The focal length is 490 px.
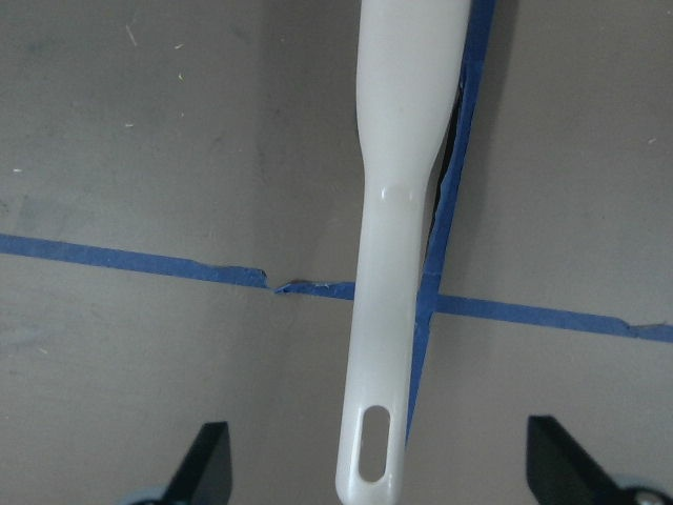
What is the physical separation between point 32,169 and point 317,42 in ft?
0.49

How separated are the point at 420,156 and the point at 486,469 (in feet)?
0.63

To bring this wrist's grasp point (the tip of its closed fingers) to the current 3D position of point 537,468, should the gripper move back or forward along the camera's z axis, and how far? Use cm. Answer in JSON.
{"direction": "back", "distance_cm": 2.3}

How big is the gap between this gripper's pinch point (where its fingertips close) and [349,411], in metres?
0.02

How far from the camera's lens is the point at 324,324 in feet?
0.83

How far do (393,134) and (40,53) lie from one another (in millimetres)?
168

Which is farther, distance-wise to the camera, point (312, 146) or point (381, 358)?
point (312, 146)

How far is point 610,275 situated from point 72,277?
27.3cm

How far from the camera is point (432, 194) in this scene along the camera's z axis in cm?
23.6

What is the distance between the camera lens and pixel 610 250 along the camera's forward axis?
9.60 inches

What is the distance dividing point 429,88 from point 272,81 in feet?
0.27

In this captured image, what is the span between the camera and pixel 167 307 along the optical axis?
251 mm

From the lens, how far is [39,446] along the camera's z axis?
0.27m

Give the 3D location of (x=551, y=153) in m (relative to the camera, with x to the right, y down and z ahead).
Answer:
(0.101, -0.048, 0.232)

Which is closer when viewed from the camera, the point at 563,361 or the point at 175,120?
the point at 175,120

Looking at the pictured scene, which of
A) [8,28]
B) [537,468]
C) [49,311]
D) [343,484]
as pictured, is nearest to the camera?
[537,468]

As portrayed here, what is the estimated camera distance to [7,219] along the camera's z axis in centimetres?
24.0

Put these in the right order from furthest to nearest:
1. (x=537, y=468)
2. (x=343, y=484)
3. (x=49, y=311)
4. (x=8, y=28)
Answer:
(x=49, y=311) > (x=8, y=28) > (x=343, y=484) > (x=537, y=468)

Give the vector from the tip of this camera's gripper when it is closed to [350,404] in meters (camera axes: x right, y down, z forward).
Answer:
(-0.008, -0.002, 0.019)

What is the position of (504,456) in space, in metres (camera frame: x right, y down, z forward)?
(0.093, 0.113, 0.273)

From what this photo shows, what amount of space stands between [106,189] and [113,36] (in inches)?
2.76

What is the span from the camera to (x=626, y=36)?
0.717ft

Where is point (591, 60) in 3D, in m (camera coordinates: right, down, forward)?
(0.115, -0.088, 0.221)

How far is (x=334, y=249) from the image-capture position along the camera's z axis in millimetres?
244

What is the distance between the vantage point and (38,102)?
226 mm

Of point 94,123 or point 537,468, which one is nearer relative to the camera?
point 537,468

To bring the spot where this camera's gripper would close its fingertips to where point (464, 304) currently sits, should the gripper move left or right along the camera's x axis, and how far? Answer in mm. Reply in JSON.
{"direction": "right", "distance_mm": 53}
